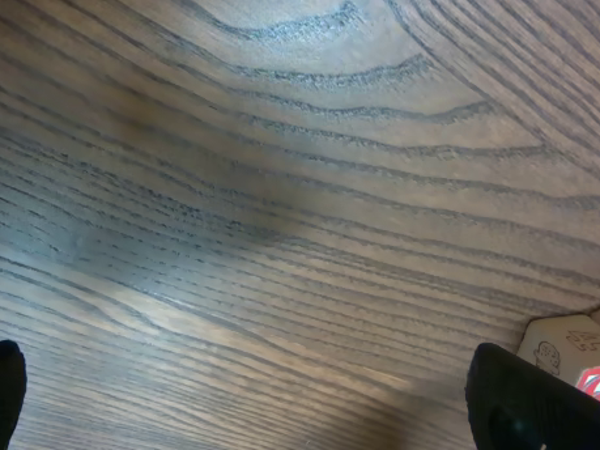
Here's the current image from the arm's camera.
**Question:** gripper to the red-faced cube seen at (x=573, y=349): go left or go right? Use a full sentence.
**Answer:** Aligning the TCP with the red-faced cube seen at (x=573, y=349) requires a shift to the right.

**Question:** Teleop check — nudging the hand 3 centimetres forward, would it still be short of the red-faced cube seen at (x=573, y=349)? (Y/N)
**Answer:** Y.

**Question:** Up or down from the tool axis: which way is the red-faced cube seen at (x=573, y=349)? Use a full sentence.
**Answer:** To aim directly at the red-faced cube seen at (x=573, y=349), the end effector must shift, in its own frame, down.

